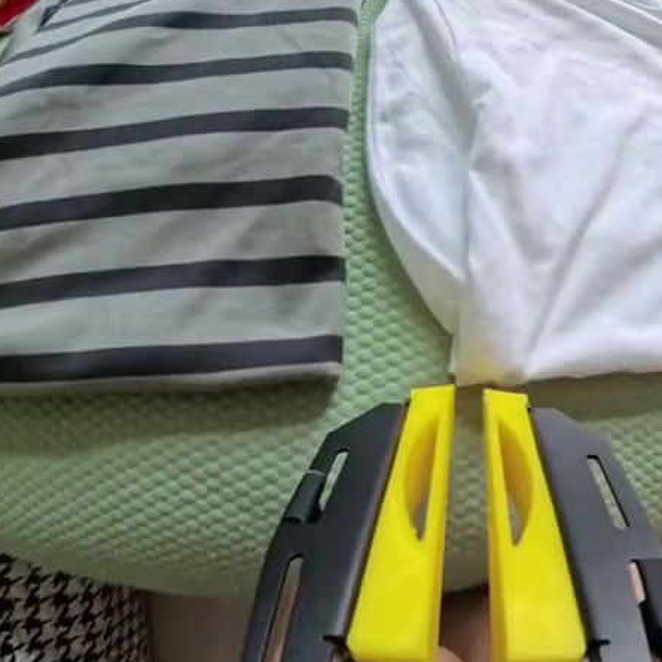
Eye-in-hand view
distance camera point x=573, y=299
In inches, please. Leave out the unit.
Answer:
7.7
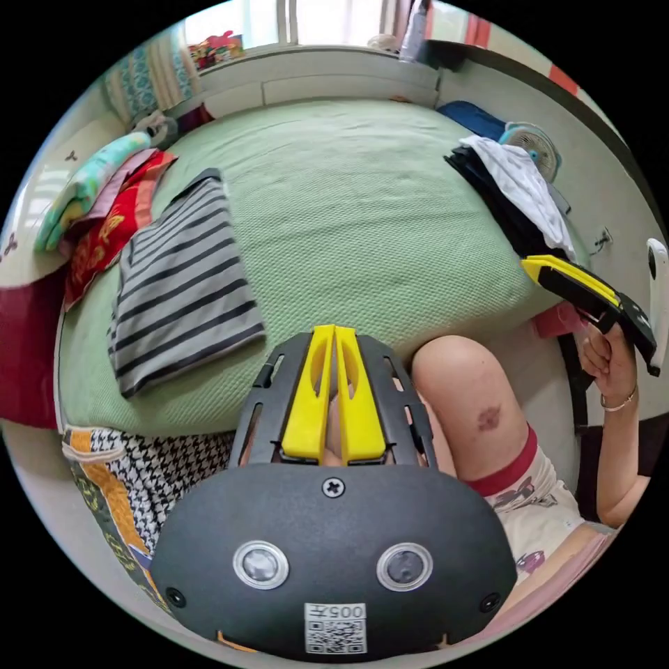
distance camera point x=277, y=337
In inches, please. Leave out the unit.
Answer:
11.5
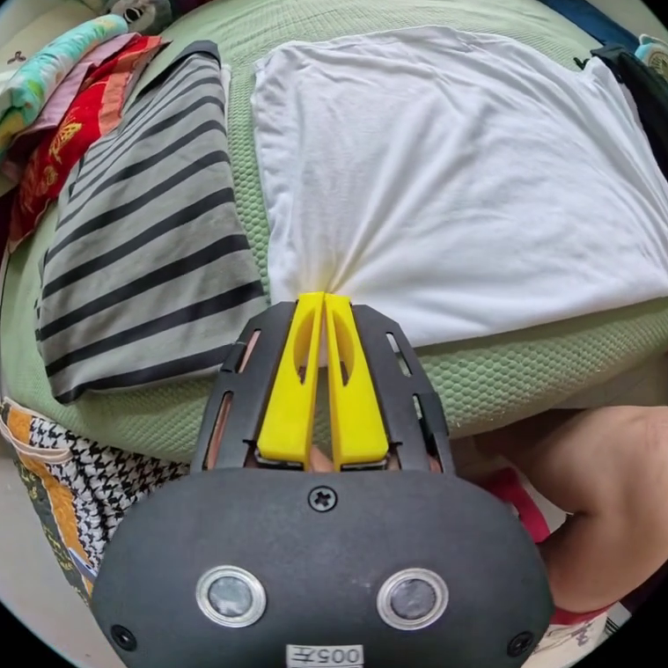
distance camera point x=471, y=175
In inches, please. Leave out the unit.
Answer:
6.8
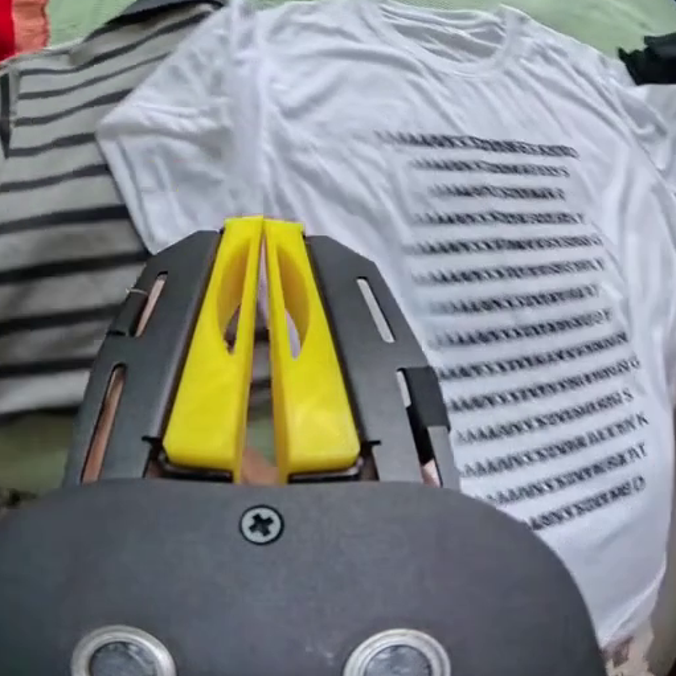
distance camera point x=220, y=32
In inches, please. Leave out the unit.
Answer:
10.1
